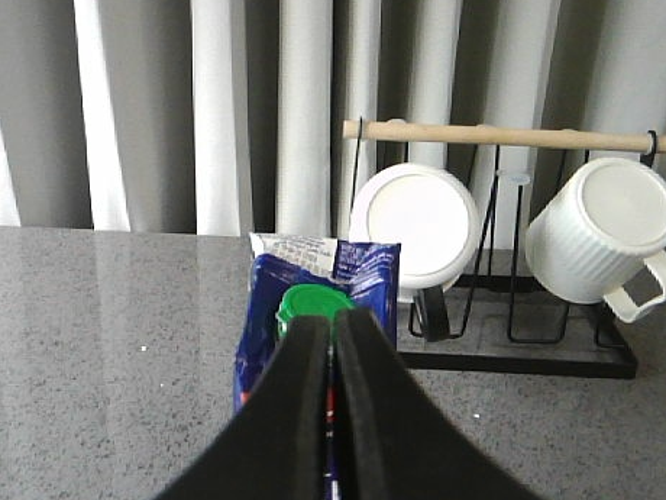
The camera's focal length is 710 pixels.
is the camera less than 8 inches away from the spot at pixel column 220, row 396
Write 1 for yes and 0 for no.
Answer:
0
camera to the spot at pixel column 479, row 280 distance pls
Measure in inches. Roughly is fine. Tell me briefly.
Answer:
Roughly 26 inches.
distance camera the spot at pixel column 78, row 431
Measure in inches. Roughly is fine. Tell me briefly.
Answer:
Roughly 19 inches from the viewpoint.
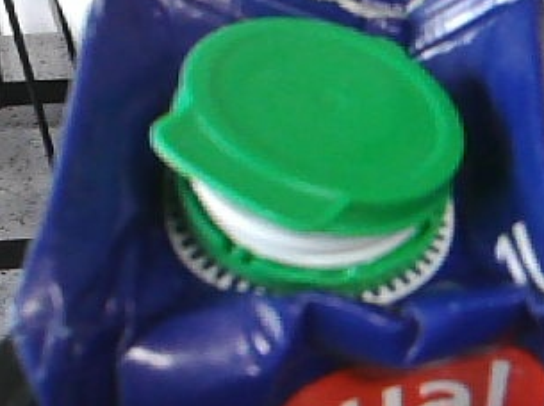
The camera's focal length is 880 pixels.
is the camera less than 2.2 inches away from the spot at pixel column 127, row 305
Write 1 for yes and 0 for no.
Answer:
0
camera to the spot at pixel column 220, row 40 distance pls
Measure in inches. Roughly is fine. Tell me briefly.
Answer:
Roughly 3 inches.
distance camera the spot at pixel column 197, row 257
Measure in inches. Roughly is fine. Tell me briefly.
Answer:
Roughly 3 inches from the viewpoint.
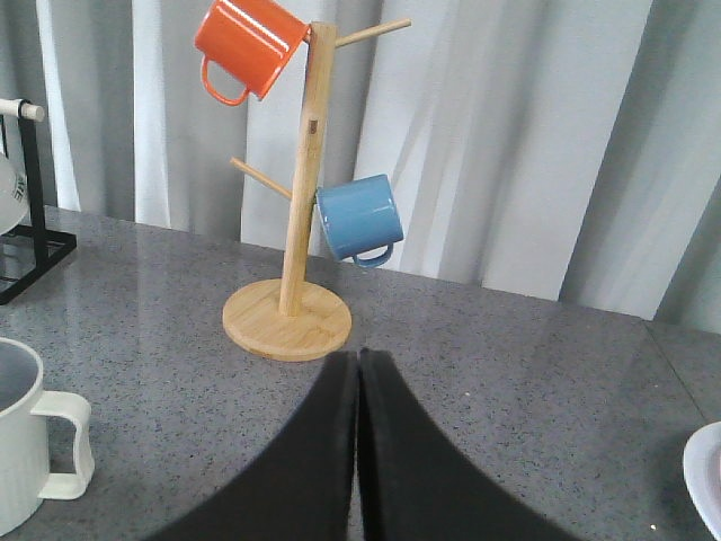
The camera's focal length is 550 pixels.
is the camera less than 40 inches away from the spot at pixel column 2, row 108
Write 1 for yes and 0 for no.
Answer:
1
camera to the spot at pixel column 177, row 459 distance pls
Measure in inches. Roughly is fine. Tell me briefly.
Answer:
Roughly 16 inches.
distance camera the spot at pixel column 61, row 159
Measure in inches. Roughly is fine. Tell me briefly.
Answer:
Roughly 27 inches from the viewpoint.
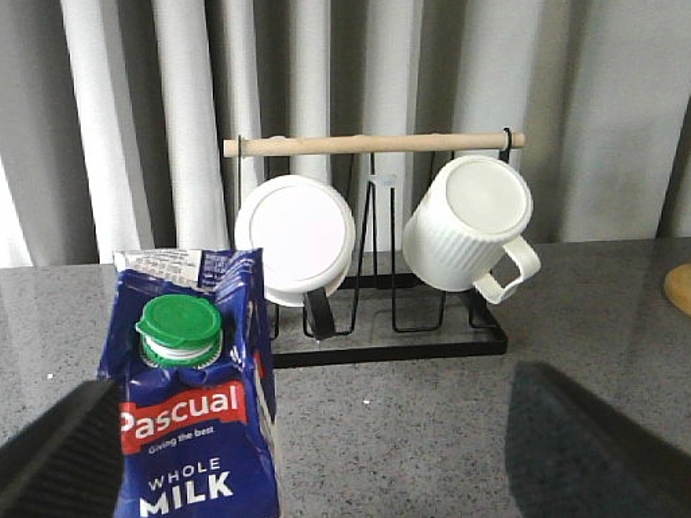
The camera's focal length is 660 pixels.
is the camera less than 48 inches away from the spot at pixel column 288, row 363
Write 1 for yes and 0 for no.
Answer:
1
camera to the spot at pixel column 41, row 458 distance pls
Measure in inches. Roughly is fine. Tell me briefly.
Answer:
Roughly 3 inches.
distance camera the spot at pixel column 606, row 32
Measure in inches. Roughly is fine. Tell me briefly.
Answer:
Roughly 26 inches from the viewpoint.
